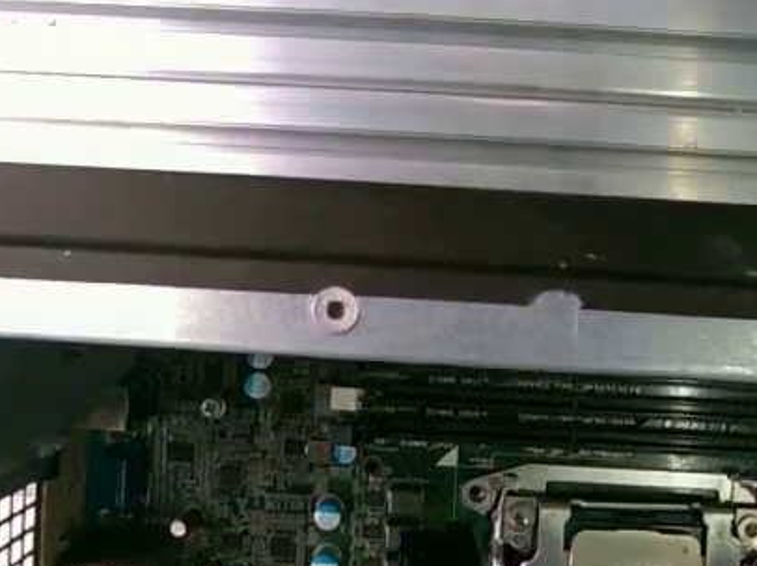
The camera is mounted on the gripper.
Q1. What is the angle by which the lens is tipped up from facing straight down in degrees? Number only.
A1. 5

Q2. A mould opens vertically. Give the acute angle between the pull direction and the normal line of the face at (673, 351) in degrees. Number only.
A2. 4

